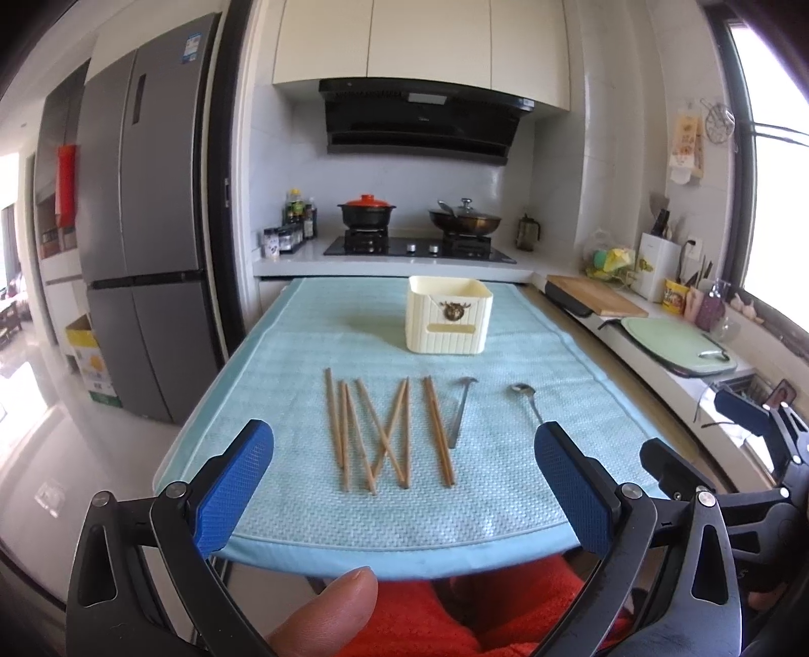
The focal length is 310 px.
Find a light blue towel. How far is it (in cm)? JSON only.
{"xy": [506, 495], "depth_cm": 32.7}
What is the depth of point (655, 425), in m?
0.42
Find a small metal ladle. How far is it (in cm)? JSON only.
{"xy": [460, 412], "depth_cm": 45.7}
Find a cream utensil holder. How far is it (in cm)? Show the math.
Location: (448, 314)
Endpoints: (406, 314), (489, 318)
Span in pixels = √((489 − 406)² + (318 − 314)²) = 83 px
True span ≈ 16.3 cm
Depth = focal length × true span ÷ span in pixels = 310 × 16.3 ÷ 83 = 60.9 cm
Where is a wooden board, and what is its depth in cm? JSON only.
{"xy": [594, 295], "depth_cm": 81.1}
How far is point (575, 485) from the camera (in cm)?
7.8
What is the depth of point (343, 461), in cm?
36.8
